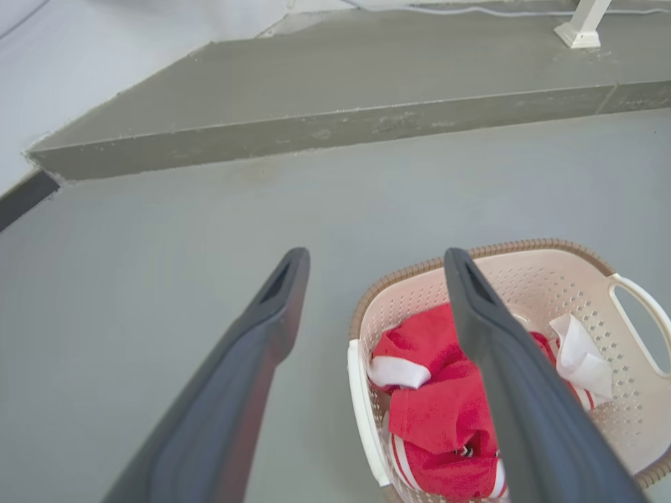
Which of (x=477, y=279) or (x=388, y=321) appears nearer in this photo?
(x=477, y=279)

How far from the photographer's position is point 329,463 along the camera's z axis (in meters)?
0.403

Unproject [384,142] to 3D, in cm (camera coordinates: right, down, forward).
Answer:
(9.2, -20.6, 63.1)

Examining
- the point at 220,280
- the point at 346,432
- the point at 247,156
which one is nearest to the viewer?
the point at 346,432

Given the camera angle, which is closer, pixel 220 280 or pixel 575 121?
pixel 220 280

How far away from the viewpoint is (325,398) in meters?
0.435

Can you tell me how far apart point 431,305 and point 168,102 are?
55.6 centimetres

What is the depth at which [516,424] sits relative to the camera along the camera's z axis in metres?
0.061

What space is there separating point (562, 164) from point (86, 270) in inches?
32.07

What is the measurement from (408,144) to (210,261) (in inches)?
15.73

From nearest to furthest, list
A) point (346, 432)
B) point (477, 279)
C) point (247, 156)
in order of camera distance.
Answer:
point (477, 279), point (346, 432), point (247, 156)

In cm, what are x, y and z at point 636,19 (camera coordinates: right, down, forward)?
(69.5, -54.0, 68.4)

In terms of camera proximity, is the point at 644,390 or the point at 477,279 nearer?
the point at 477,279

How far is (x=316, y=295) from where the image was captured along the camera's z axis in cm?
49.9

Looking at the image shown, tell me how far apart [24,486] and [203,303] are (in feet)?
0.943

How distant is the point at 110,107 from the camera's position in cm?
60.4

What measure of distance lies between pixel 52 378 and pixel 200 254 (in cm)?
24.4

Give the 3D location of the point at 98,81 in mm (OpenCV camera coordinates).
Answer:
(-396, -285, 581)

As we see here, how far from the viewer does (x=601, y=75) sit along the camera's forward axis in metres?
0.590

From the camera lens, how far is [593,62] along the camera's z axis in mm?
610

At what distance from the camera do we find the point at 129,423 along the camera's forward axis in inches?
17.29

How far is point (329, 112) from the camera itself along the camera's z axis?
0.570m

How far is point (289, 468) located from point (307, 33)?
75.7 cm
